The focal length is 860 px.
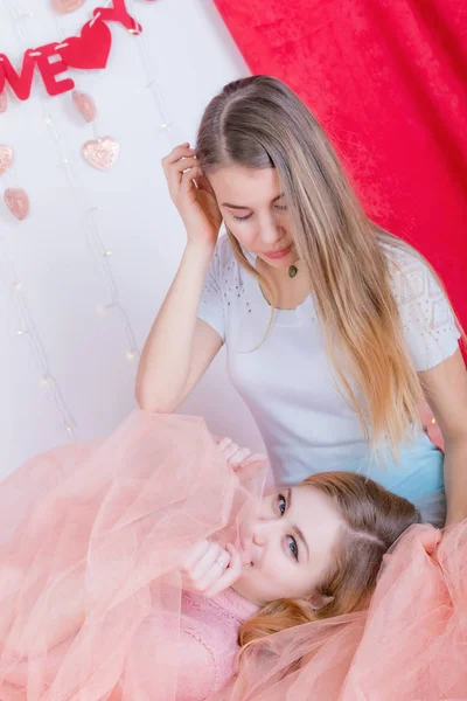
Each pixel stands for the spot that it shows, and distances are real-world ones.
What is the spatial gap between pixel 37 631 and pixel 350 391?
2.45 feet

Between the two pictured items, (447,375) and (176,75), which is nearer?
(447,375)

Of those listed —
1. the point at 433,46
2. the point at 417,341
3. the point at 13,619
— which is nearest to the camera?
the point at 13,619

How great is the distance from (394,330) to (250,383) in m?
0.35

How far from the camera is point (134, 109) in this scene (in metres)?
2.28

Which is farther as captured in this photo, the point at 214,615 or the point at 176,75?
the point at 176,75

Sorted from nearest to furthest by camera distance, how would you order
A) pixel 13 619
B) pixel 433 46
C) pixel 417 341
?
pixel 13 619 → pixel 417 341 → pixel 433 46

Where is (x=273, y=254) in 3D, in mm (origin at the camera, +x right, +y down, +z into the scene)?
(76, -183, 1638)

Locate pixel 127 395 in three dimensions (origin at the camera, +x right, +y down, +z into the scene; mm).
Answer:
(-292, 124, 2385)

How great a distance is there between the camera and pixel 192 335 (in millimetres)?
1803

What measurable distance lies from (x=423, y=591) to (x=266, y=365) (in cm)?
65

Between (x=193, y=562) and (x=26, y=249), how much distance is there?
3.85ft

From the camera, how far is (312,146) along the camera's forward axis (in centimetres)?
153

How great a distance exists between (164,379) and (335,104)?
0.92 m

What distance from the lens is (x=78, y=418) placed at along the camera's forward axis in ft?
7.73

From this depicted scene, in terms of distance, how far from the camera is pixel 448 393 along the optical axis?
169cm

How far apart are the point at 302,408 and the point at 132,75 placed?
103 cm

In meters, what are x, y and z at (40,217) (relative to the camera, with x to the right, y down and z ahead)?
(-0.50, -0.34, 2.25)

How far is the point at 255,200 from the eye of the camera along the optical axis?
5.04 feet

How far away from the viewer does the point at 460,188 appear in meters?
2.25

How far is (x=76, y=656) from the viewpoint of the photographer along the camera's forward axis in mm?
1264

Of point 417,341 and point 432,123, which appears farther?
point 432,123

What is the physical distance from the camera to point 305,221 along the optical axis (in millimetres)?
1536
